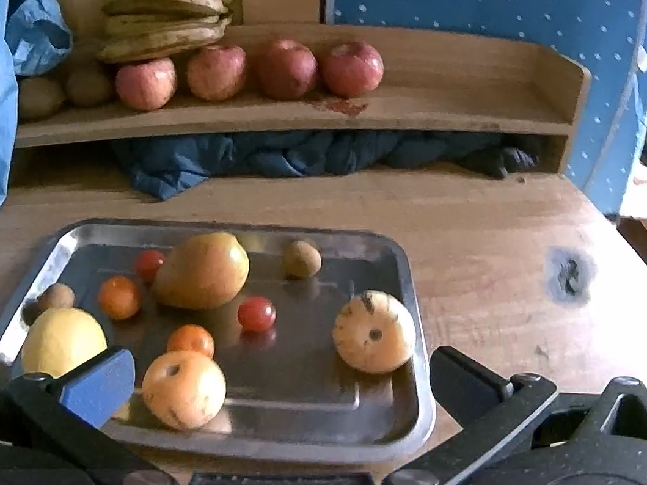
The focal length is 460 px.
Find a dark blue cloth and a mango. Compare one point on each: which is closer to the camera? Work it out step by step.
Dark blue cloth: pixel (307, 159), depth ≈ 47.6 cm
Mango: pixel (203, 270), depth ≈ 30.9 cm
Depths: 30.9 < 47.6
Closer to the camera: mango
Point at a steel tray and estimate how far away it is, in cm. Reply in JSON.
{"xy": [402, 273], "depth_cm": 34.6}
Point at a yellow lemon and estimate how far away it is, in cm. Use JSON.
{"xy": [64, 346], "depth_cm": 24.4}
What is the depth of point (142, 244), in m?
0.389
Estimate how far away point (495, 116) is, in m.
0.455
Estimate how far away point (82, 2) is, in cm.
45.0
